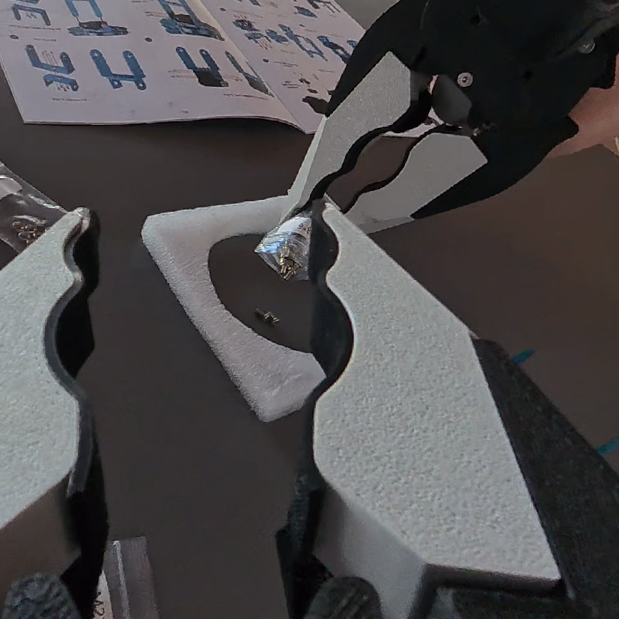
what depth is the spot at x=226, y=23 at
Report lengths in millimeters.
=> Roughly 510 millimeters.
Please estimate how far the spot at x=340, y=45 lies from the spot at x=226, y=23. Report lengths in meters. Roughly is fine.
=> Roughly 0.14 meters.
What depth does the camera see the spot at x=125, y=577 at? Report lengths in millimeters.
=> Roughly 192 millimeters.
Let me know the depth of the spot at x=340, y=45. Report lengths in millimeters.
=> Roughly 599 millimeters.
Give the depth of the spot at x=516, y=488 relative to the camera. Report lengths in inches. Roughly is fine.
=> Roughly 3 inches.
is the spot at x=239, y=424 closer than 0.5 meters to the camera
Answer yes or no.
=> Yes.
